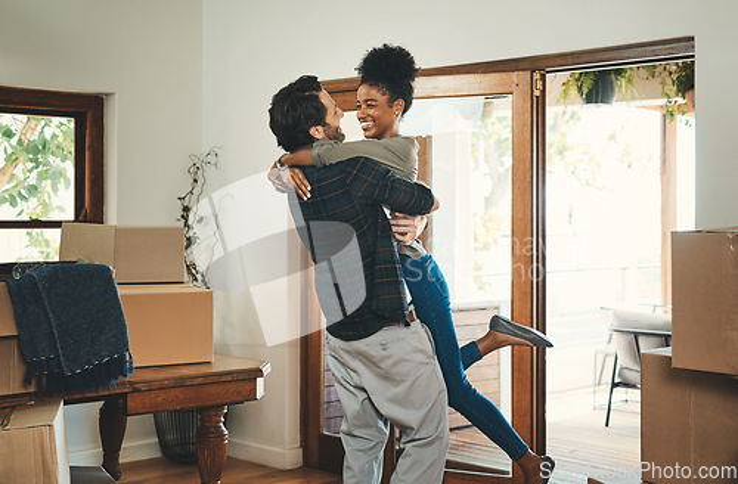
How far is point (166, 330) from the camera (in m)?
2.861
